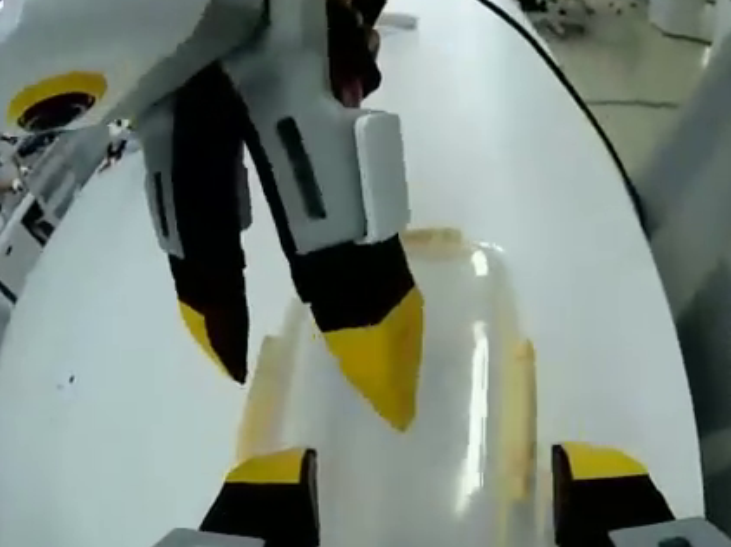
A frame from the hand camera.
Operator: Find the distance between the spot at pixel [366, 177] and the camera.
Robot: The spot at pixel [366, 177] lies at roughly 84 mm from the camera.
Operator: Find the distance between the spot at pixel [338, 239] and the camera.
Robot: The spot at pixel [338, 239] lies at roughly 90 mm from the camera.
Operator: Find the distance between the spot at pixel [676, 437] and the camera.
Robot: The spot at pixel [676, 437] lies at roughly 131 mm from the camera.
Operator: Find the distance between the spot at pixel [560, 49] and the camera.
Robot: The spot at pixel [560, 49] lies at roughly 2060 mm from the camera.
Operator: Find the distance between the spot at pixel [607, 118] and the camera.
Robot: The spot at pixel [607, 118] lies at roughly 1467 mm from the camera.
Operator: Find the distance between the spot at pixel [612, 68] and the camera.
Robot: The spot at pixel [612, 68] lies at roughly 1755 mm from the camera.
